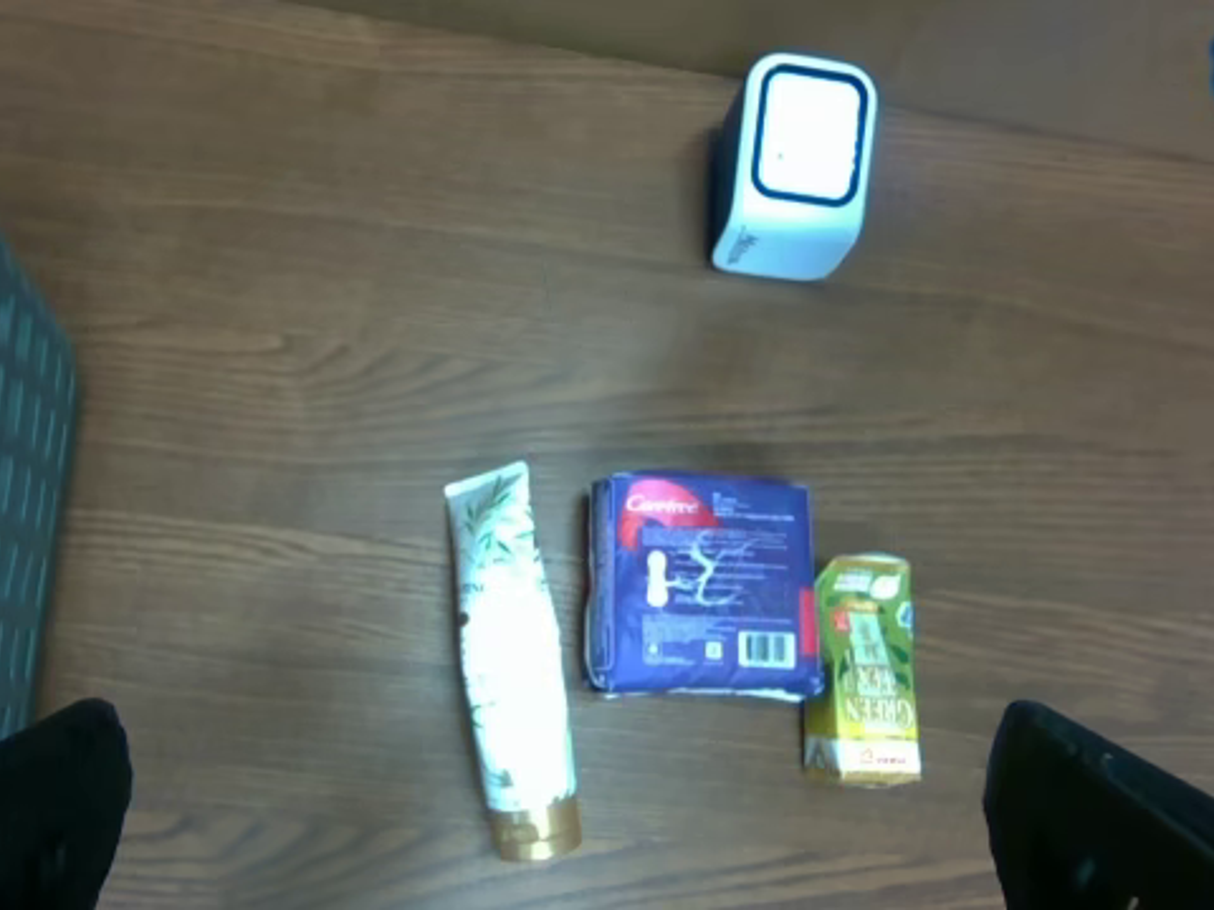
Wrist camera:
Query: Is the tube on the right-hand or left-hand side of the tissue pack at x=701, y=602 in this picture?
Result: left
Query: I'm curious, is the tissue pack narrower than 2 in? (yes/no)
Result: no
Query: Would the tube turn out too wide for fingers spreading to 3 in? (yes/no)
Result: no
